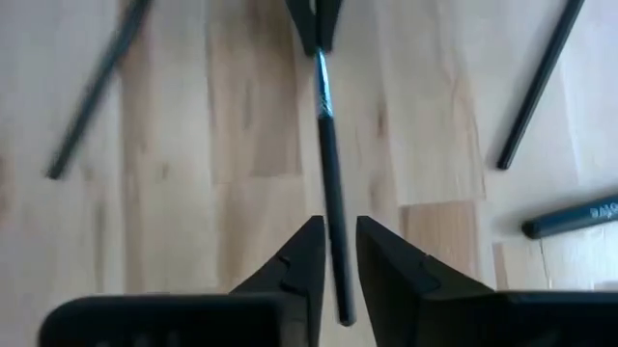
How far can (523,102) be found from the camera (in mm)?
155

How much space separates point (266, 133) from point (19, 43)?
0.13 meters

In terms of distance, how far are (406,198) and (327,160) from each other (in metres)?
0.04

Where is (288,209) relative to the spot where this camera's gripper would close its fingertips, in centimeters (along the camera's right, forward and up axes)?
(-2.3, 3.9, 0.1)

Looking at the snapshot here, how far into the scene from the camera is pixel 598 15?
0.16 m

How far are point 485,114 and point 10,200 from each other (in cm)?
23.5

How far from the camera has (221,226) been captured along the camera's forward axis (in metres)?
0.15

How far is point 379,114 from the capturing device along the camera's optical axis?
0.505ft

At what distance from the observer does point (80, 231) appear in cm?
14.6

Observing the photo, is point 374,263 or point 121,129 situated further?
point 121,129

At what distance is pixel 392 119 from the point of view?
15.4 cm

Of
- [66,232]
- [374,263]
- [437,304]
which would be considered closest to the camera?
[437,304]

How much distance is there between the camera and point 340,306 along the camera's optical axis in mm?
141

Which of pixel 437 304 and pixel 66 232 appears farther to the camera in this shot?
pixel 66 232

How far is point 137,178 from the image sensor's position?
14.9 centimetres

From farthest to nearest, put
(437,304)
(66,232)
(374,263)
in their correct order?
(66,232), (374,263), (437,304)

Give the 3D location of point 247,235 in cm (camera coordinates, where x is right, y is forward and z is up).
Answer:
(-3.2, 14.7, -2.9)

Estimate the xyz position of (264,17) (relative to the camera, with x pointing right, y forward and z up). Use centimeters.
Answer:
(-2.6, 15.9, 8.0)

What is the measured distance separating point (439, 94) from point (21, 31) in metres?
0.21

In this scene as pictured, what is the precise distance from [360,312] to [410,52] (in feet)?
0.43

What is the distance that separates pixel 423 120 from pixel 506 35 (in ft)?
0.21

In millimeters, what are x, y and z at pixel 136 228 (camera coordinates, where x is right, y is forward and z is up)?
(-85, 146, -26)

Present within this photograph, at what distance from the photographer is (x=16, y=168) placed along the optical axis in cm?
14.9

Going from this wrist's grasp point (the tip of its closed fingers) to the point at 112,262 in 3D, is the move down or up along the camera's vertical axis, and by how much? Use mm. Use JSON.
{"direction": "down", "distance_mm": 23}

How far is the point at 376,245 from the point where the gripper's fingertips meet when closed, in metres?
0.03

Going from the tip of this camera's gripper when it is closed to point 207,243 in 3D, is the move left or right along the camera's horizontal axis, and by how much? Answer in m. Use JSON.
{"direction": "left", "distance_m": 0.061}

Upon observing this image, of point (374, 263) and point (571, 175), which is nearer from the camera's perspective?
point (374, 263)
